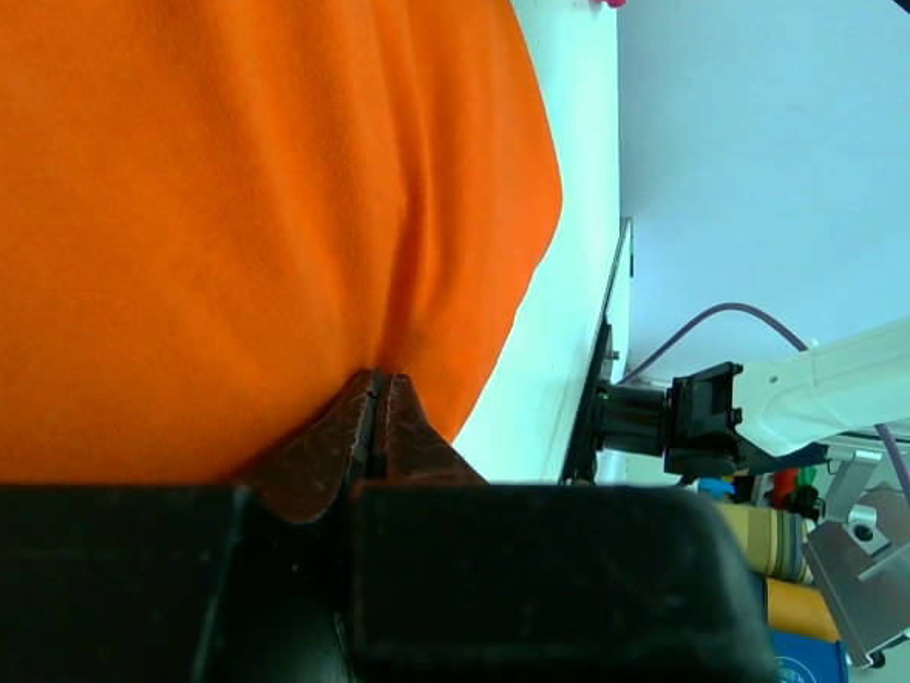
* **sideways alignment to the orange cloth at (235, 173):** left 2.2 centimeters
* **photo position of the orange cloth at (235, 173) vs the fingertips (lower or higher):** higher
